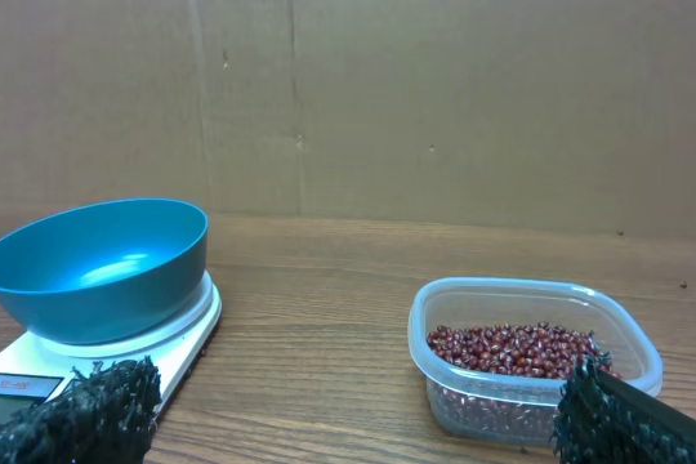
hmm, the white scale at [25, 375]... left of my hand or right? left
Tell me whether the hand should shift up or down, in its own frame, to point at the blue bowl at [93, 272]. down
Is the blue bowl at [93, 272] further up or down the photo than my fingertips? up
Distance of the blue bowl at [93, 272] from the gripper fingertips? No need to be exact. 405mm
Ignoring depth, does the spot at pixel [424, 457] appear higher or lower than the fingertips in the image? lower
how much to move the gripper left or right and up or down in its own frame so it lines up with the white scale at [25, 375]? 258mm left and 161mm down
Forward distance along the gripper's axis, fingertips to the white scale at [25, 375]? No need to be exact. 167mm
